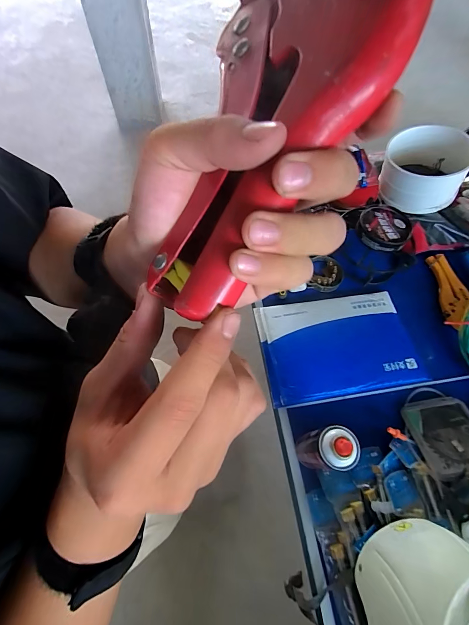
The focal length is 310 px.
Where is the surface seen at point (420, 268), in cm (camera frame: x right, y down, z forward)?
(49.7, -11.8, 82.4)

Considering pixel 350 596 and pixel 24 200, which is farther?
pixel 350 596

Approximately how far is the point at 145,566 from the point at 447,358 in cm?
131.6

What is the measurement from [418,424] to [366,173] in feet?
2.178

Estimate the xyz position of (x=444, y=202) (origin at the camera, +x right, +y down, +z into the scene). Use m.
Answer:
(0.571, -0.298, 0.837)

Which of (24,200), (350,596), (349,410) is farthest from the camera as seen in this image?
(349,410)

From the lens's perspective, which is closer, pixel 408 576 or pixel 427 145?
pixel 408 576

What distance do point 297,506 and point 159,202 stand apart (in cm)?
61.8

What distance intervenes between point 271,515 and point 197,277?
54.22 inches

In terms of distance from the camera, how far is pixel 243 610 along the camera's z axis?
1109mm

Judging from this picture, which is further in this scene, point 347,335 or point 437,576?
point 347,335

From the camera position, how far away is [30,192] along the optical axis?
0.910 feet

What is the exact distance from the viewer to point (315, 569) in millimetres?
533

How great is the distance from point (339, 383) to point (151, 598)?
3.862 ft

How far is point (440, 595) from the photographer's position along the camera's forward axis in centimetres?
38.9

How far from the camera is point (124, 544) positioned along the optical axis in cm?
20.3

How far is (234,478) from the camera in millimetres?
1298

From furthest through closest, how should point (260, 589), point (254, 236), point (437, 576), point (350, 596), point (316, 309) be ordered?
point (260, 589)
point (316, 309)
point (350, 596)
point (437, 576)
point (254, 236)

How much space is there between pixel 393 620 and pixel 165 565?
105.2cm

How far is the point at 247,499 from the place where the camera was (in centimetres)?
126.0

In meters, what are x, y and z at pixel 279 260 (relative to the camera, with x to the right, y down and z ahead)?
(0.018, -0.020, 0.122)

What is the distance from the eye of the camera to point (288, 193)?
117mm

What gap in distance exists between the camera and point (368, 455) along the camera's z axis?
2.015 ft
